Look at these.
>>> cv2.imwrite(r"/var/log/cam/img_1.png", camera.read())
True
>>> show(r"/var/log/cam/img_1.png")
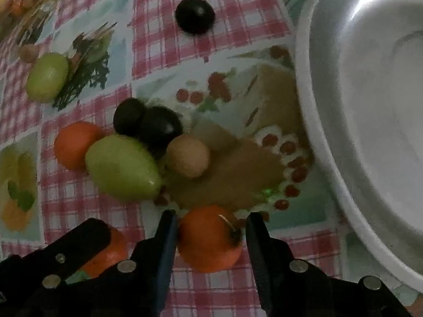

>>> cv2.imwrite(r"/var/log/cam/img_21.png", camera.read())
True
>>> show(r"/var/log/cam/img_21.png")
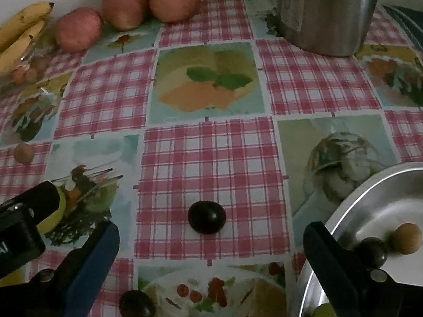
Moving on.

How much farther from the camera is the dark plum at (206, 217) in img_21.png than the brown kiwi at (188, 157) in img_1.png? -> 3.3 centimetres
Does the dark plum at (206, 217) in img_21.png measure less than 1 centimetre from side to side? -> no
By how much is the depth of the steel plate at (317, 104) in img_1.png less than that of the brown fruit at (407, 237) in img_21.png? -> 3.0 centimetres
